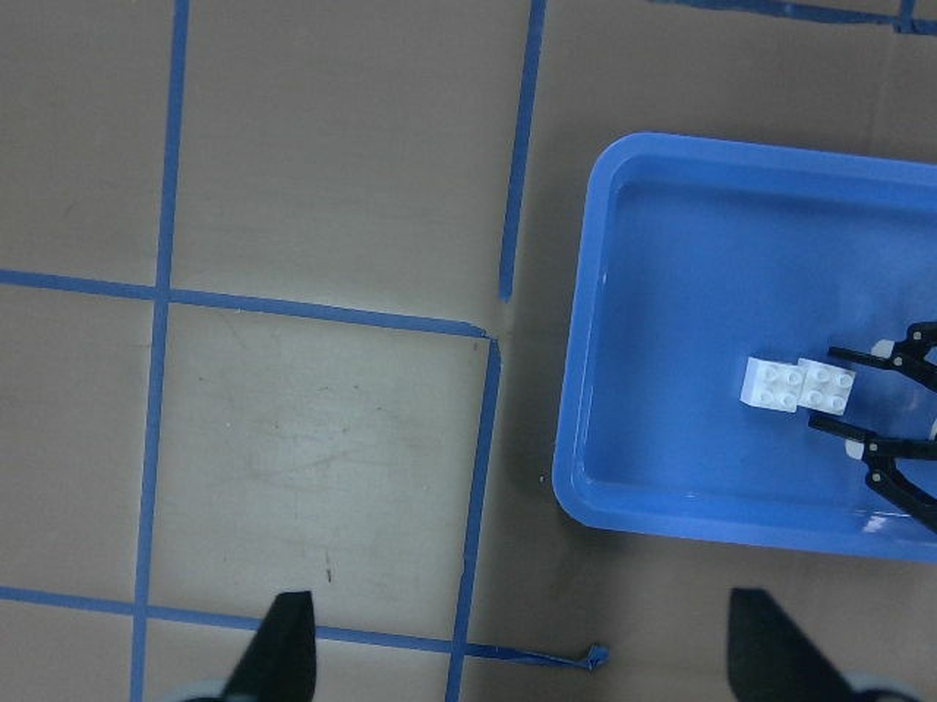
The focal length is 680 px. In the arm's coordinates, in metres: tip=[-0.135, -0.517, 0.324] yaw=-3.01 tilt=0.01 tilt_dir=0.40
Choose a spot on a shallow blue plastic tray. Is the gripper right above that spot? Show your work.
Shallow blue plastic tray: at (726, 252)
Spot straight below the gripper: (496, 383)
Offset right in the image ≈ 0.162 m
Offset up in the image ≈ 0.091 m
Image right, in the arm's axes = (cos(yaw), sin(yaw)) = (cos(-3.01), sin(-3.01)) = (-0.991, -0.131)
Image up, in the arm's axes = (-sin(yaw), cos(yaw)) = (0.131, -0.991)
Move = offset right * image right + offset up * image up = 0.162 * (-0.991, -0.131) + 0.091 * (0.131, -0.991) = (-0.149, -0.111) m
New position = tip + move = (-0.135, -0.517) + (-0.149, -0.111) = (-0.284, -0.628) m
Distance to move = sqrt((-0.149)^2 + (-0.111)^2) = 0.186 m
Lined up (within 0.02 m)? 0.186 >= 0.02, so no
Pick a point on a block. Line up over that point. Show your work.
Block: at (772, 383)
Spot straight below the gripper: (496, 383)
Offset right in the image ≈ 0.189 m
Offset up in the image ≈ 0.000 m
Image right, in the arm's axes = (cos(yaw), sin(yaw)) = (cos(-3.01), sin(-3.01)) = (-0.991, -0.131)
Image up, in the arm's axes = (-sin(yaw), cos(yaw)) = (0.131, -0.991)
Move = offset right * image right + offset up * image up = 0.189 * (-0.991, -0.131) + 0.000 * (0.131, -0.991) = (-0.187, -0.025) m
New position = tip + move = (-0.135, -0.517) + (-0.187, -0.025) = (-0.322, -0.542) m
Distance to move = sqrt((-0.187)^2 + (-0.025)^2) = 0.189 m
Lined up before moving (within 0.02 m)? 0.189 >= 0.02, so no
